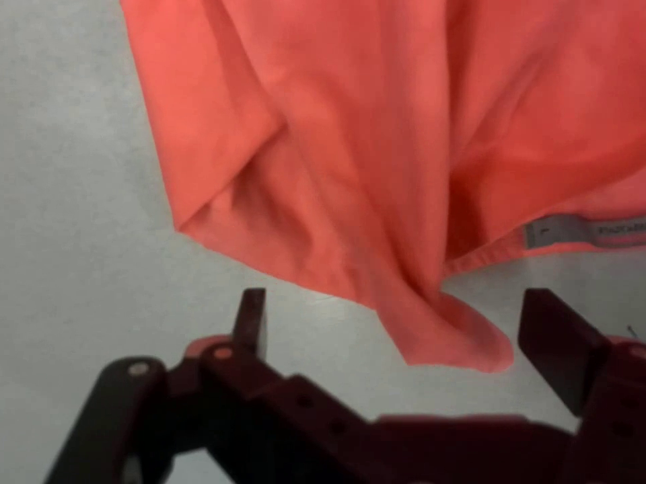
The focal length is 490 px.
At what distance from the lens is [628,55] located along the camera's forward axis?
0.153 meters

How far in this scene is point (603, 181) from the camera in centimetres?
16.2

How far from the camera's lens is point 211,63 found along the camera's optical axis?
0.173 metres

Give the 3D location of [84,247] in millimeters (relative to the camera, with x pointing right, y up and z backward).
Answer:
(-122, -3, -247)

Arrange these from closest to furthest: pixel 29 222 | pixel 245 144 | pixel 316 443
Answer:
1. pixel 316 443
2. pixel 245 144
3. pixel 29 222

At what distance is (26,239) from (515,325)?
0.248 metres

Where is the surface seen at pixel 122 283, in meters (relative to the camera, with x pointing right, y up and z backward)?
(-0.106, -0.022, -0.255)

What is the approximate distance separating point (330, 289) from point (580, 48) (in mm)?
134

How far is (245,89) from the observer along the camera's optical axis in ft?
0.589

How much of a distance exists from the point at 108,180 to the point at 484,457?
0.201 metres

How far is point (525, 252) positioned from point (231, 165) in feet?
0.416

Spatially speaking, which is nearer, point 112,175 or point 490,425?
point 490,425

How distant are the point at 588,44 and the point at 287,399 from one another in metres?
0.135

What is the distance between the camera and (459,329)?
0.161 m

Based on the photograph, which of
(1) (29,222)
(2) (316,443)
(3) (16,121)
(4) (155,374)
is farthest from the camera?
(1) (29,222)

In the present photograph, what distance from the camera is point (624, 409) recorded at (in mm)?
93

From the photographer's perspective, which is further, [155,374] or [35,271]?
[35,271]

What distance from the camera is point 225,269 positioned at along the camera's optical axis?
9.54 inches

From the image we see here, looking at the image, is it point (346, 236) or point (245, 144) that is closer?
point (346, 236)

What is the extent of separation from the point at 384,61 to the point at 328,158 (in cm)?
3.5

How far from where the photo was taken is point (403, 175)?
0.154 metres

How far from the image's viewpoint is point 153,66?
0.560ft

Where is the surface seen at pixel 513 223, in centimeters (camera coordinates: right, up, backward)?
(6.5, 0.6, -17.3)
